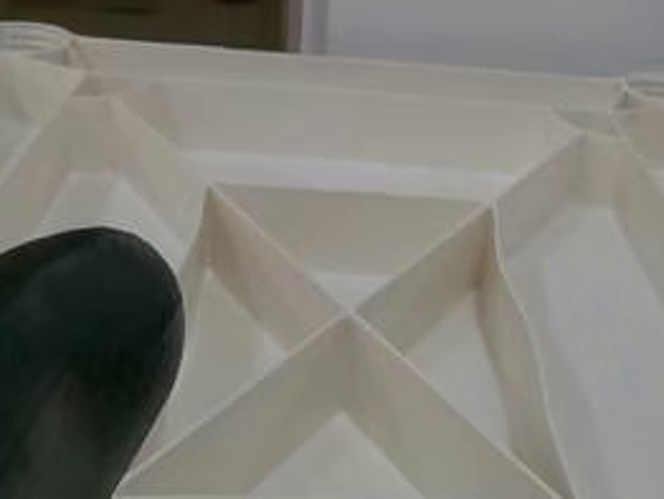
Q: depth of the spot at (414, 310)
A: 319 millimetres
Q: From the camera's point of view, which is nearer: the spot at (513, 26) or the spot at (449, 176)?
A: The spot at (449, 176)
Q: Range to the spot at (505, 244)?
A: 377 millimetres
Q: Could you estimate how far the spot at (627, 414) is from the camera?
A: 297 millimetres
